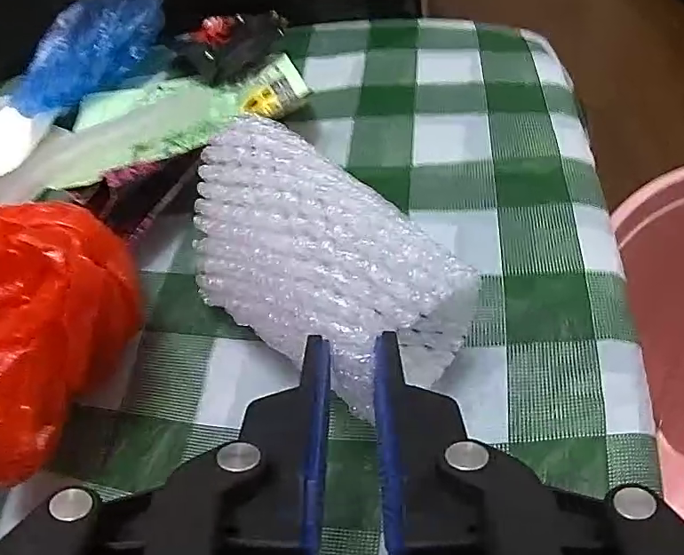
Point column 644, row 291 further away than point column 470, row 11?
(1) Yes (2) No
2
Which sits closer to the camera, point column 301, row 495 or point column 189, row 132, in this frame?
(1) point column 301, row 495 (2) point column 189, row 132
1
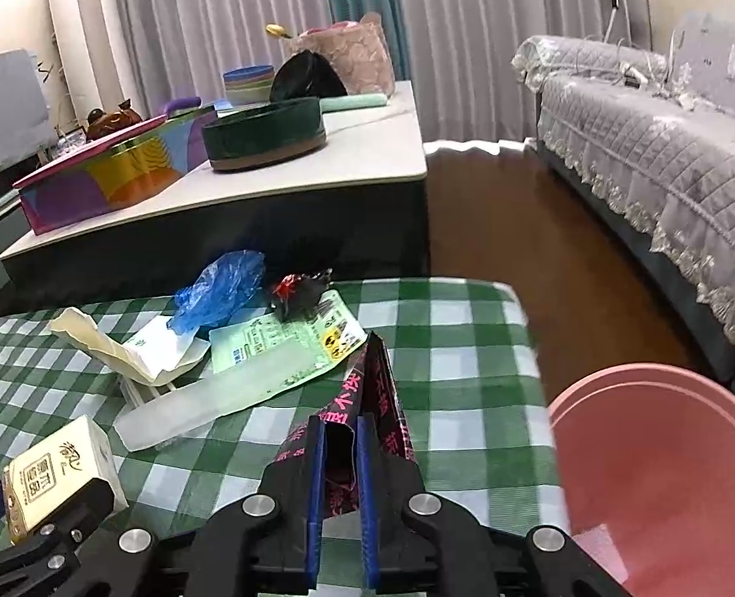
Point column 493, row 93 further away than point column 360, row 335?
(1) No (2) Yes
2
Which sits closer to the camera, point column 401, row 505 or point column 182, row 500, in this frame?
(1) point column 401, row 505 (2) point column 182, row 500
1
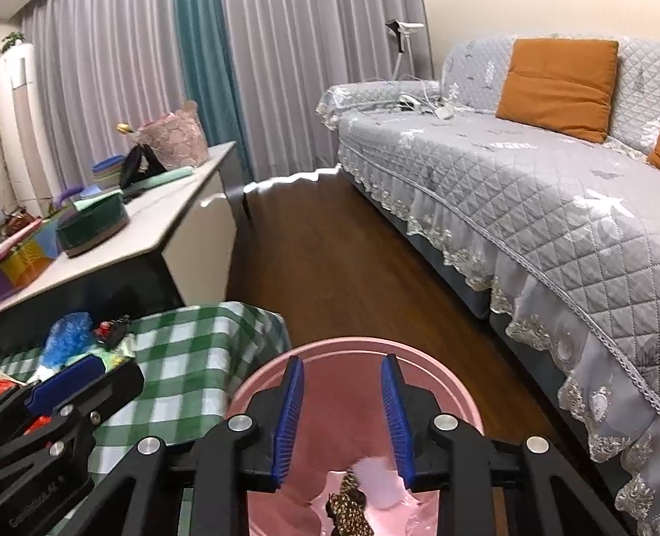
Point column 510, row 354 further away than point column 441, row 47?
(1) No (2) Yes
1
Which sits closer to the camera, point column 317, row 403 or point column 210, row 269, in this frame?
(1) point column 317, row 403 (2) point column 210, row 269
1
